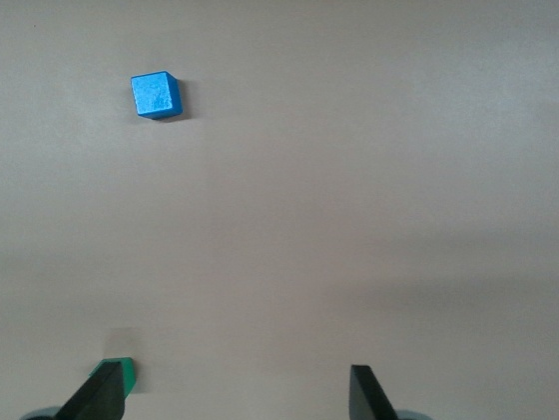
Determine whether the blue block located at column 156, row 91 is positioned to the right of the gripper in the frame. No
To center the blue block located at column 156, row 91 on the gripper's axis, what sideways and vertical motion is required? Left 12.7 centimetres, up 20.3 centimetres
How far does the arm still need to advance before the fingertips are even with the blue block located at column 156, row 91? 35.9 centimetres
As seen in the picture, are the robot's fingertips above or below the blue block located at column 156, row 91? Below
